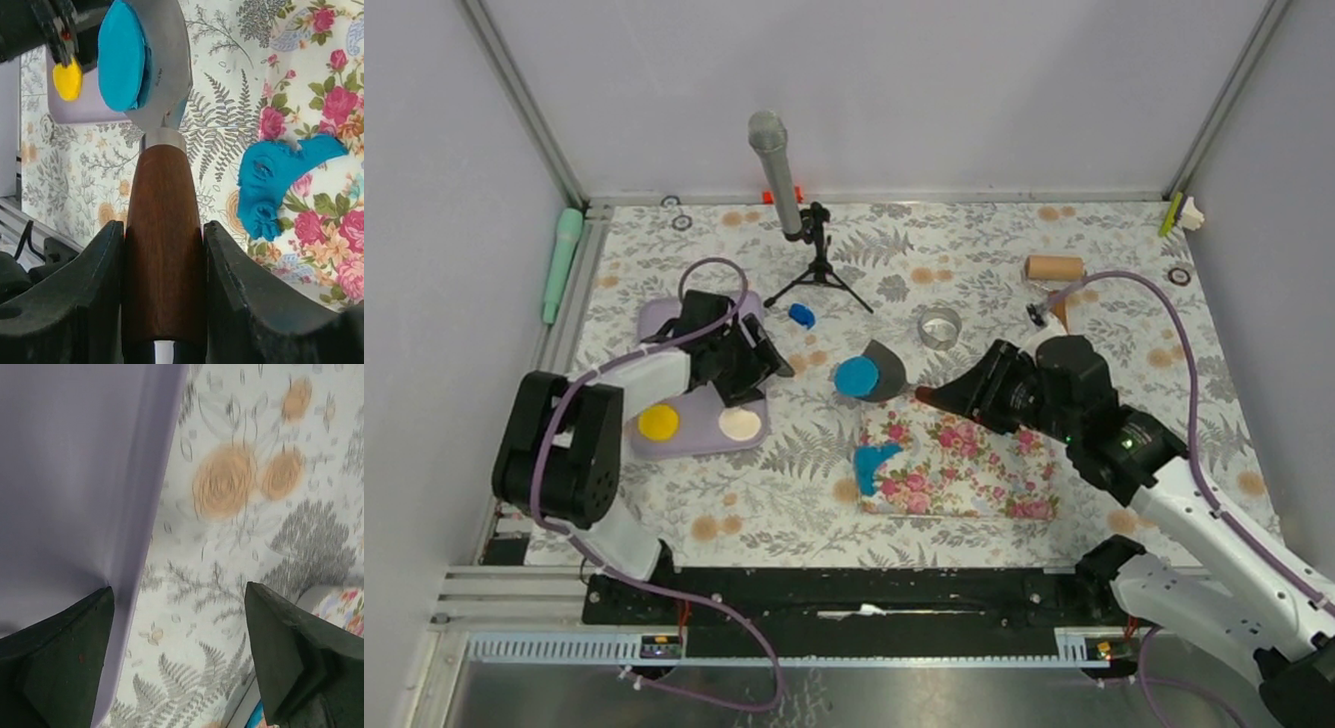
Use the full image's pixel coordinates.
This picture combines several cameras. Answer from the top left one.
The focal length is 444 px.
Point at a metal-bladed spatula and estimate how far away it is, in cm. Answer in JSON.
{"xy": [163, 181], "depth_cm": 15.0}
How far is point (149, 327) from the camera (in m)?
0.11
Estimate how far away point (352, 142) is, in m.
0.30
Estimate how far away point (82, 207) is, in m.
0.59
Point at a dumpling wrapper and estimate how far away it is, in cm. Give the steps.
Pixel: (122, 54)
Edges: (123, 0), (123, 112)
Span in pixels = 112 − 0 = 112 px
Actual span ≈ 5.7 cm
Depth = focal length × actual span ÷ span in pixels = 444 × 5.7 ÷ 112 = 22.6 cm
